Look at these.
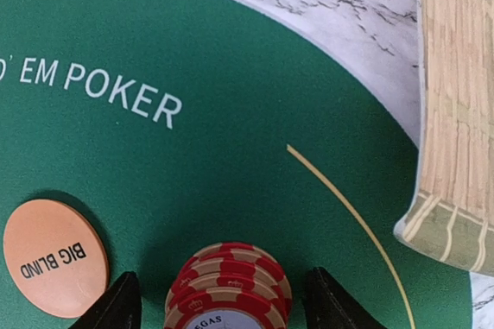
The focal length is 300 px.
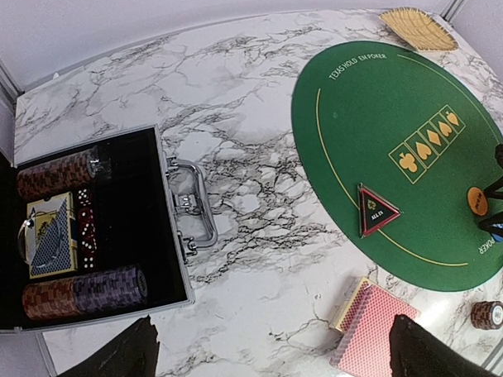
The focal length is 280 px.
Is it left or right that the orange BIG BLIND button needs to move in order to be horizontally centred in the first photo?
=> right
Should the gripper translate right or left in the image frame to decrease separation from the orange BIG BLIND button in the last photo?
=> right
